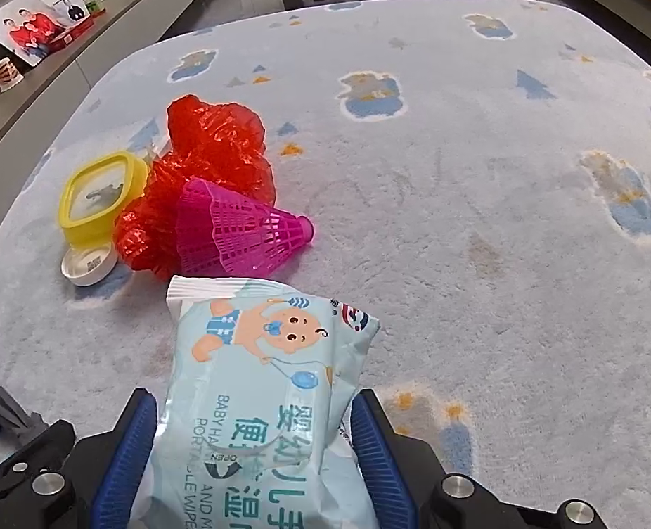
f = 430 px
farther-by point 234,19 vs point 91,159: 65.6 in.
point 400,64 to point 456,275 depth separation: 6.4 in.
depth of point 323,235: 9.7 in.
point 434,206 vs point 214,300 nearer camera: Point 214,300.
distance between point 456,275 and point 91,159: 13.1 in.
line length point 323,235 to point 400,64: 9.1 in.
